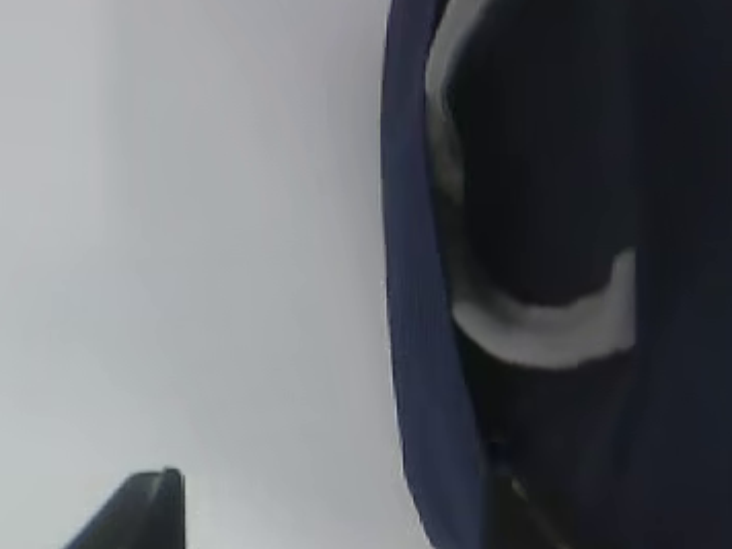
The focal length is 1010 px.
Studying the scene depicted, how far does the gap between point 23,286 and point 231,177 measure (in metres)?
0.10

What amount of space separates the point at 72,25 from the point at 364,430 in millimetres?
222

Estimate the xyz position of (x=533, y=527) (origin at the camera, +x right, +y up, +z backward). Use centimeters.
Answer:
(1.6, -2.5, -10.1)

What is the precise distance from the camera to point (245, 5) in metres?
0.45

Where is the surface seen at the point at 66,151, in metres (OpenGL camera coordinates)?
(-0.132, 0.054, -0.440)

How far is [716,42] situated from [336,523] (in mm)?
260

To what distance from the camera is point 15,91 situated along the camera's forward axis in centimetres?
44.4

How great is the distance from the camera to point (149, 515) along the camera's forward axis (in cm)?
10.1

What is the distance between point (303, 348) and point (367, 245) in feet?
0.17

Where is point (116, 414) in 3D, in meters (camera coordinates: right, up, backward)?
(-0.105, -0.059, -0.422)

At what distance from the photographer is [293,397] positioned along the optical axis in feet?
1.39

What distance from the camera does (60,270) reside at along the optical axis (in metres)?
0.43

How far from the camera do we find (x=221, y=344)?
42.7 cm

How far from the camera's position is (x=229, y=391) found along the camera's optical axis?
1.389 feet

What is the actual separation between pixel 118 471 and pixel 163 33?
193 mm

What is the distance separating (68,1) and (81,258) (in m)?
0.12

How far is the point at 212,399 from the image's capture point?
423 mm

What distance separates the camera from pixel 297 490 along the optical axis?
0.42 m
